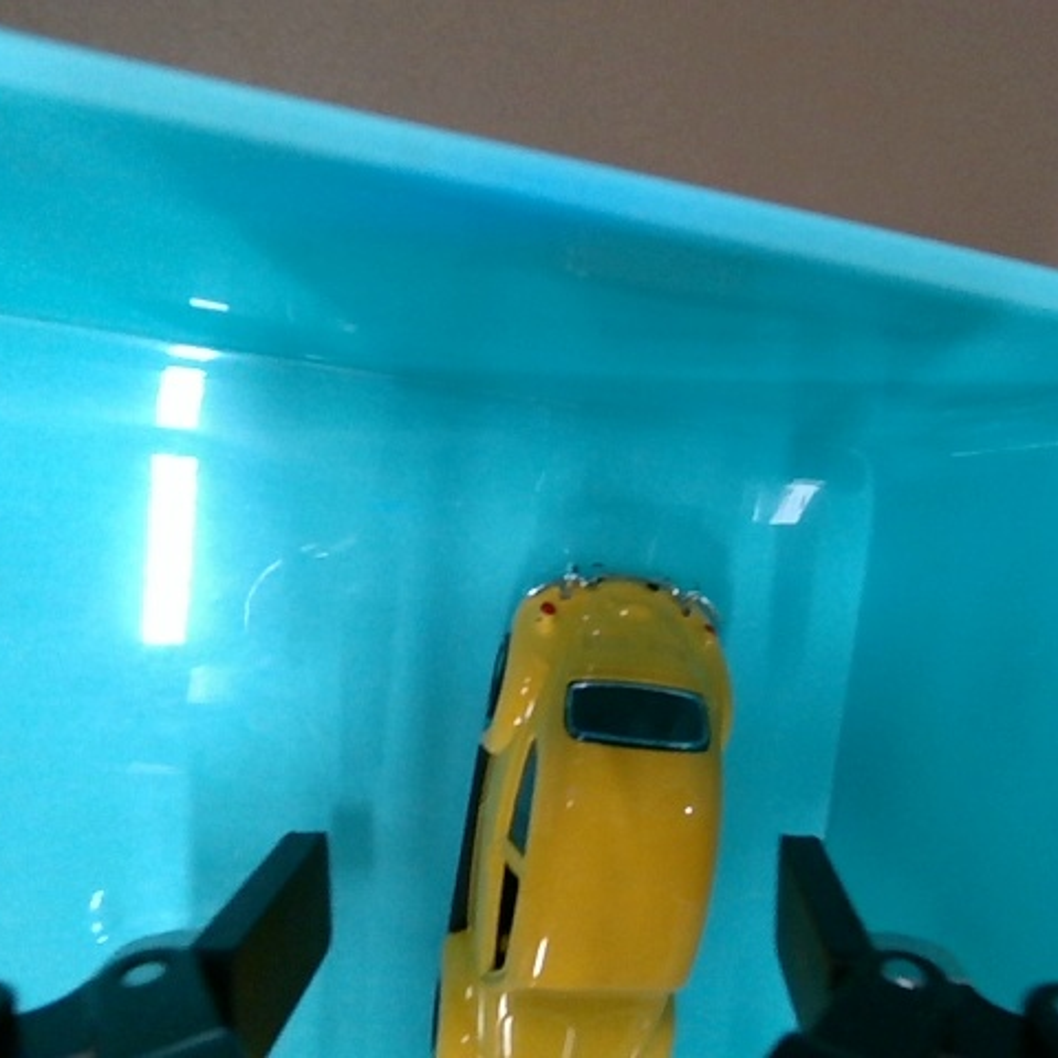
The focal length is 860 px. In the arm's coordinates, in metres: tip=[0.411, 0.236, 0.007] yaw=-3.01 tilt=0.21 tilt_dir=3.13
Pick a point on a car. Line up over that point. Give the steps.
Car: at (591, 847)
Going straight down, the gripper lands at: (554, 861)
Gap right in the image ~ 0.005 m
Gap up in the image ~ 0.012 m
Image right, in the arm's axes = (cos(yaw), sin(yaw)) = (cos(-3.01), sin(-3.01)) = (-0.991, -0.131)
Image up, in the arm's axes = (-sin(yaw), cos(yaw)) = (0.131, -0.991)
Move = gap right * image right + gap up * image up = 0.005 * (-0.991, -0.131) + 0.012 * (0.131, -0.991) = (-0.003, -0.013) m
Target = tip + move = (0.411, 0.236) + (-0.003, -0.013) = (0.408, 0.223) m
Length of the move = sqrt((-0.003)**2 + (-0.013)**2) = 0.013 m
Lined up before moving (within 0.02 m)? 0.013 < 0.02, so yes
